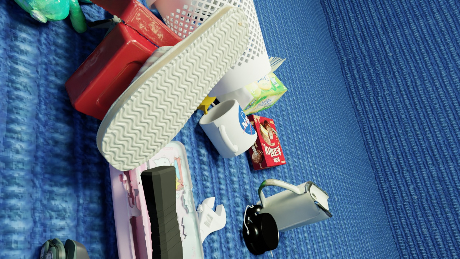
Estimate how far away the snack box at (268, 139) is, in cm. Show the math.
Edges: (253, 114), (266, 168)
Physical span ~ 14.7 cm
Span in the image = sqrt((266 - 253)**2 + (168 - 114)**2) = 56 px
Focal length ~ 330 px
Depth = focal length * physical span / span in the image = 330 * 14.7 / 56 = 86.6 cm
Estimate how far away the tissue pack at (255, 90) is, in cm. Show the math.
Edges: (220, 102), (280, 57)
Physical span ~ 18.1 cm
Span in the image = sqrt((280 - 220)**2 + (102 - 57)**2) = 75 px
Depth = focal length * physical span / span in the image = 330 * 18.1 / 75 = 79.6 cm
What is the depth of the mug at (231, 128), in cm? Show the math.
Edges: (213, 107), (244, 152)
Physical span ~ 11.3 cm
Span in the image = sqrt((244 - 213)**2 + (152 - 107)**2) = 55 px
Depth = focal length * physical span / span in the image = 330 * 11.3 / 55 = 67.8 cm
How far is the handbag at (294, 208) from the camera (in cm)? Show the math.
Edges: (259, 212), (330, 212)
Physical span ~ 16.3 cm
Span in the image = 330 - 259 = 71 px
Depth = focal length * physical span / span in the image = 330 * 16.3 / 71 = 75.8 cm
